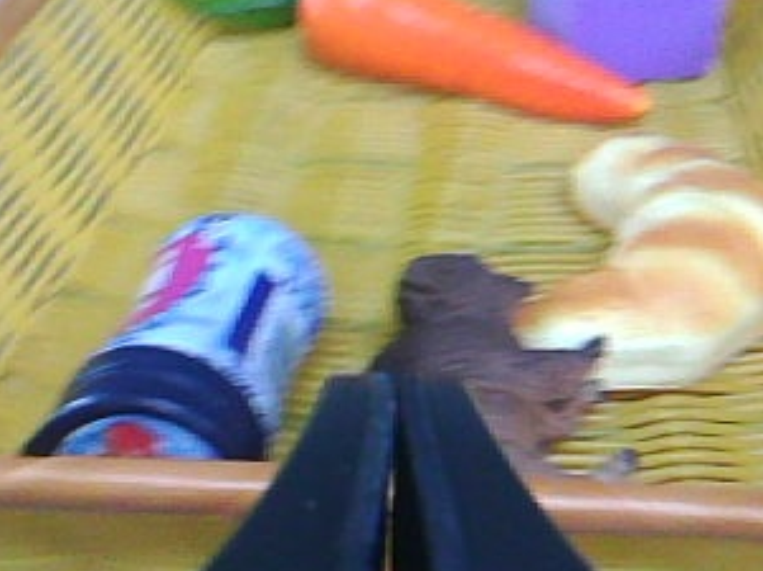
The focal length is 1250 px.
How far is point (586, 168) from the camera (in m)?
0.40
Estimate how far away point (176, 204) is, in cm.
41.3
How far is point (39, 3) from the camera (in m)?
0.40
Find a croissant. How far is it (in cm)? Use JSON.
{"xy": [695, 277], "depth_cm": 32.3}
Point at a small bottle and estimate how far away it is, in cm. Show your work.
Position in the image: (193, 374)
Endpoints: (127, 319), (280, 424)
Apparent span = √((280 − 127)² + (424 − 319)²) = 186 px
Physical span ≈ 4.2 cm
Distance from the camera = focal length × physical span / apparent span = 1250 × 4.2 / 186 = 28.2 cm
